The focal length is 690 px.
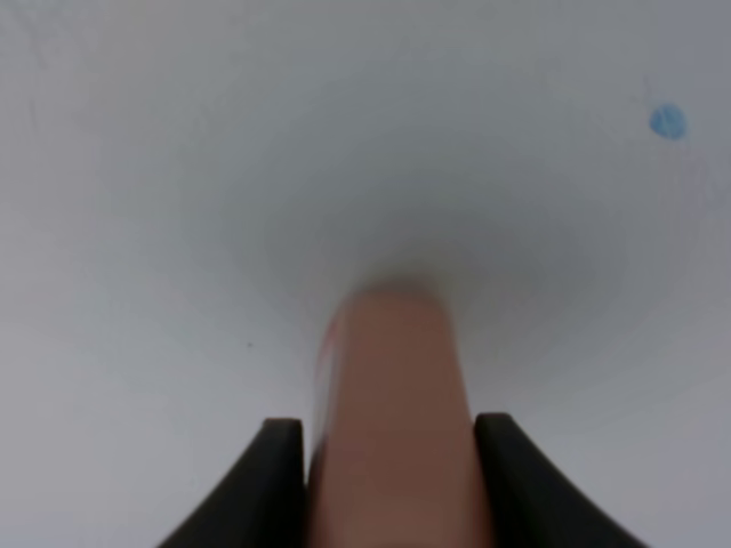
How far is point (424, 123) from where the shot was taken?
148mm

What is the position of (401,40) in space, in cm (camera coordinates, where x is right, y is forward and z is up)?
(0.8, 14.2, 4.9)

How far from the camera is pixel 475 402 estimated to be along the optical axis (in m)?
0.169

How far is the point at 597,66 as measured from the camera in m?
0.146

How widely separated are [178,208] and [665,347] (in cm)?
11.8

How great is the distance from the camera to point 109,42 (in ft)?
0.460

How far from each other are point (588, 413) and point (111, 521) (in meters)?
0.116

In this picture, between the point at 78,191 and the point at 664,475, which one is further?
the point at 78,191

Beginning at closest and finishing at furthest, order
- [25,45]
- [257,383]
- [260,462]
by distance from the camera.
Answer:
1. [260,462]
2. [25,45]
3. [257,383]

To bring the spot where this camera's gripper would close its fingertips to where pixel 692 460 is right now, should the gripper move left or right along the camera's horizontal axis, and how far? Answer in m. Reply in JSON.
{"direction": "right", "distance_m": 0.041}

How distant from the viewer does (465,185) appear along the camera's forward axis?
0.152 m

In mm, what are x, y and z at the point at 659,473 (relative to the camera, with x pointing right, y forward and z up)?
(44, 103, -29)

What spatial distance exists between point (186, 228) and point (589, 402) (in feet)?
0.344

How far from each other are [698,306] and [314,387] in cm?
9.3

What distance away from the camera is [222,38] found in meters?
0.141

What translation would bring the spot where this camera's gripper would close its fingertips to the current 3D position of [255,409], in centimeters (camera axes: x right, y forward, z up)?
(-3.1, 4.7, -0.1)

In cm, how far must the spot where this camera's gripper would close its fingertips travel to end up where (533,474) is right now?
3.1

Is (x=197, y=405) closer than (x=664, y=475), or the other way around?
(x=664, y=475)

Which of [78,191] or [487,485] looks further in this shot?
[78,191]

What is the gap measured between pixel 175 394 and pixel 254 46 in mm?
82

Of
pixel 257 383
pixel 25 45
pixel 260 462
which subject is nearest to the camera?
pixel 260 462

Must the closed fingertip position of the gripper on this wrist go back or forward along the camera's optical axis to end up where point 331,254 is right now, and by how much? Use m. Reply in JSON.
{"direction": "forward", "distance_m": 0.036}

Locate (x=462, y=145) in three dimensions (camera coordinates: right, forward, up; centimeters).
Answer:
(2.1, 14.9, 2.9)

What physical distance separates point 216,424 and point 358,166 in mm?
71

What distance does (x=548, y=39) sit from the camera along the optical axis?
0.471ft

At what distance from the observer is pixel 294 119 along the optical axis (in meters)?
0.146

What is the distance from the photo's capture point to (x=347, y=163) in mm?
150
